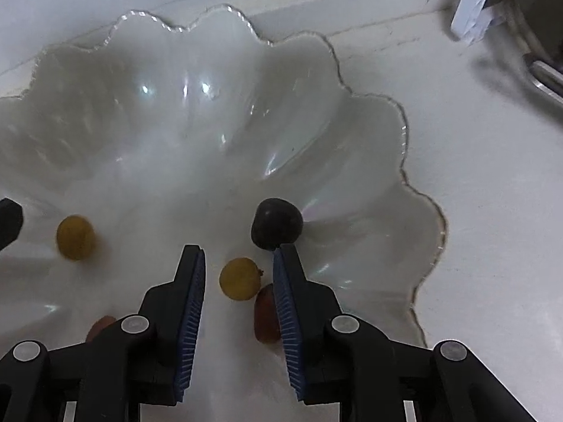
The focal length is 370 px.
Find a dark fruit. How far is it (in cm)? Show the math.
Location: (276, 223)
Endpoints: (270, 251), (285, 200)
Span in pixels = sqrt((285 - 270)^2 + (251 - 200)^2) = 53 px
Real span: about 2.9 cm
Distance = focal length * real span / span in pixels = 370 * 2.9 / 53 = 20.2 cm
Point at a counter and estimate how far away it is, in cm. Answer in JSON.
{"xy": [529, 225], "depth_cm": 19.7}
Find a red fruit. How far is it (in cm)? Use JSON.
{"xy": [263, 320], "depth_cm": 17.5}
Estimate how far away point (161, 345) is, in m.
0.07
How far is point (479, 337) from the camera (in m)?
0.17
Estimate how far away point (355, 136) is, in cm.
18.7
